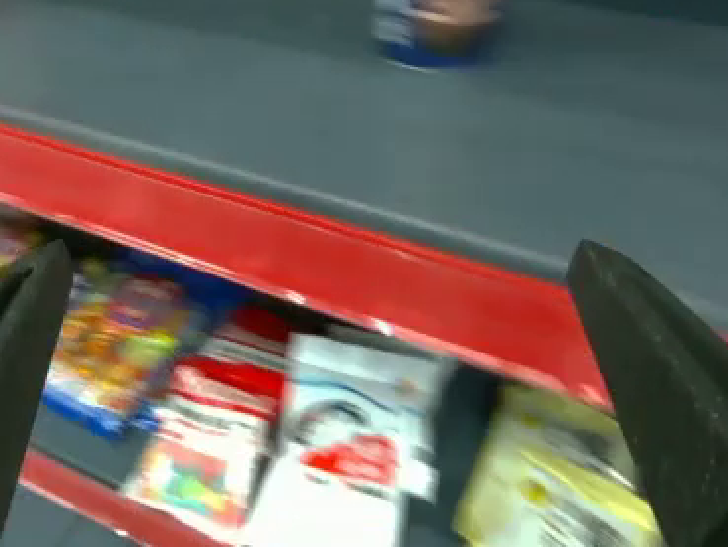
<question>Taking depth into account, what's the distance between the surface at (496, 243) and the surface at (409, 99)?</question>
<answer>Close to 12.9 cm.</answer>
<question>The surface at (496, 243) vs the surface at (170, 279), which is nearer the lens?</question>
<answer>The surface at (496, 243) is closer.</answer>
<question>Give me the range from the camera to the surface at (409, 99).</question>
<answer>The camera is 36.3 cm from the surface at (409, 99).</answer>
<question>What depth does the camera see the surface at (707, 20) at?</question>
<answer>It's about 47.4 cm away.</answer>
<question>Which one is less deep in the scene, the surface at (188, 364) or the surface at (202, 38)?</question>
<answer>Pretty sure it's the surface at (202, 38).</answer>
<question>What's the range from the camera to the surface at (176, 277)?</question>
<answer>About 78.2 cm.</answer>
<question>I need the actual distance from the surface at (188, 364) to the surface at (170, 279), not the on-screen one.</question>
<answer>approx 14.1 cm</answer>
